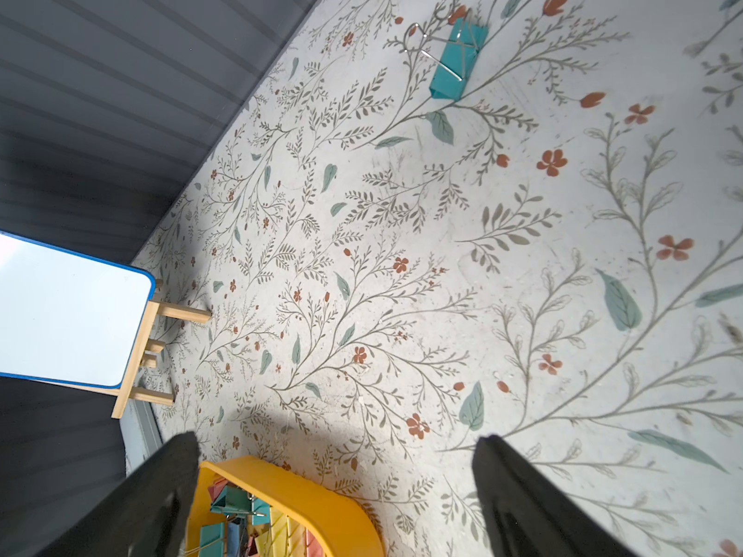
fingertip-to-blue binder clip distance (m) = 0.287
